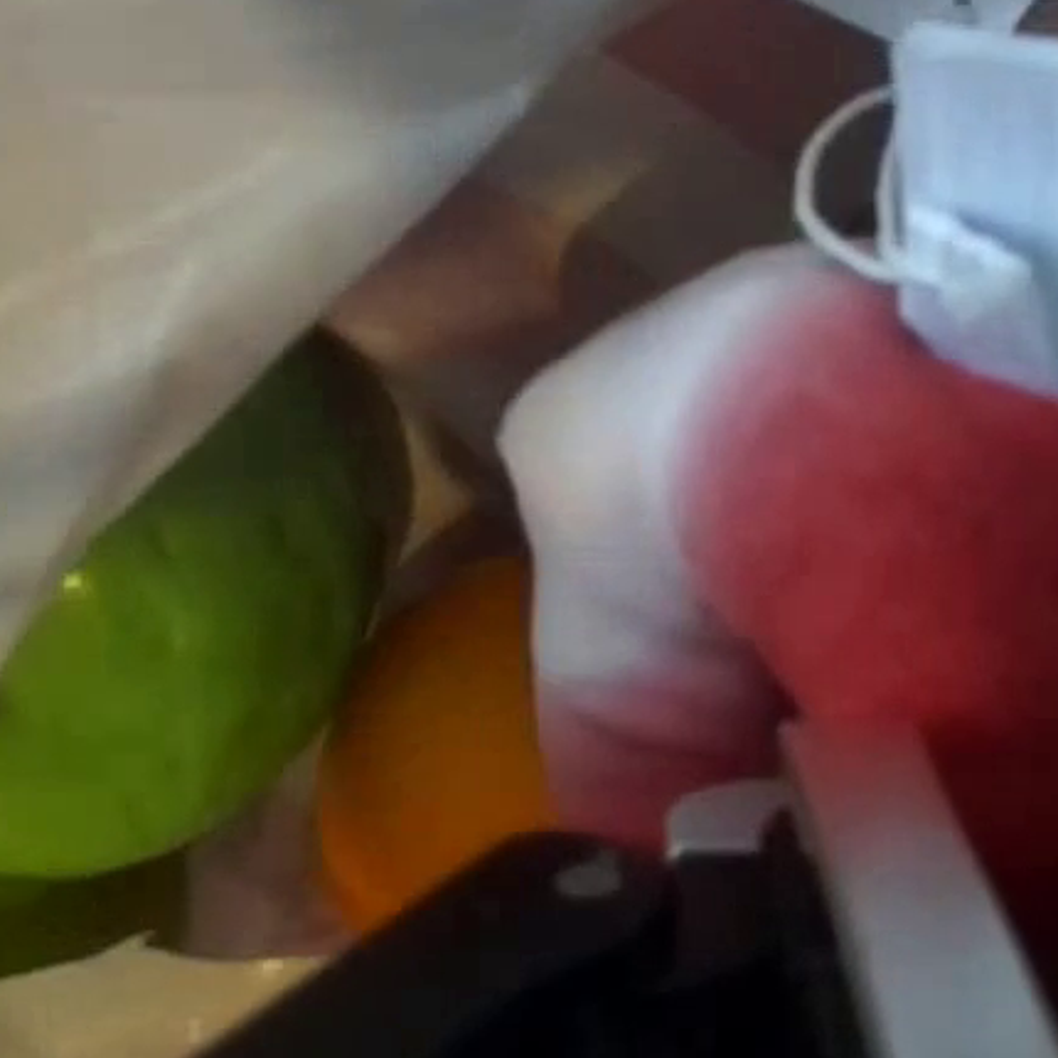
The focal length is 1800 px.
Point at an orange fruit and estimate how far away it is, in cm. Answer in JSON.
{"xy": [439, 746], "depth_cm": 22.0}
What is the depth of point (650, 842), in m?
0.15
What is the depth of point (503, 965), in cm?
10.7
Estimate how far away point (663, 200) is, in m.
0.23
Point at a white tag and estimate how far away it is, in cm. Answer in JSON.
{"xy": [1042, 190], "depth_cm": 12.7}
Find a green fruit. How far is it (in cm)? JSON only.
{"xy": [180, 672], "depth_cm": 20.7}
